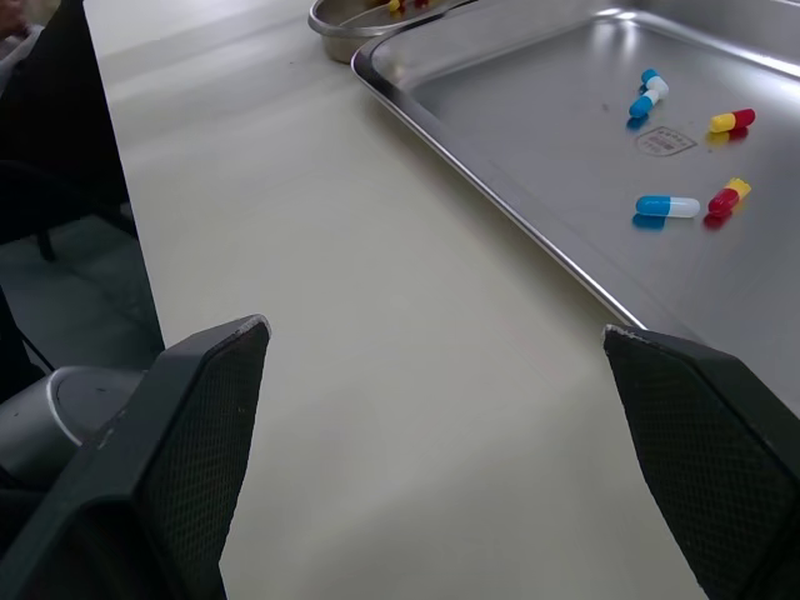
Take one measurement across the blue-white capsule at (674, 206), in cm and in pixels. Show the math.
Real span ≈ 2.3 cm
Opposite edges: (636, 204), (699, 208)
Span in pixels = sqrt((699 - 636)^2 + (208 - 204)^2) = 63 px
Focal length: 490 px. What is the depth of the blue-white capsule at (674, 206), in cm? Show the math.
Depth = focal length * real span / span in pixels = 490 * 2.3 / 63 = 17.9 cm
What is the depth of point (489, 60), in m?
0.296
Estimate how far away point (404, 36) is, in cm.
27.4
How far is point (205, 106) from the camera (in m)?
0.319
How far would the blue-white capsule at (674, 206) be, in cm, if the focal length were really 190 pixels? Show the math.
Depth = focal length * real span / span in pixels = 190 * 2.3 / 63 = 6.9 cm
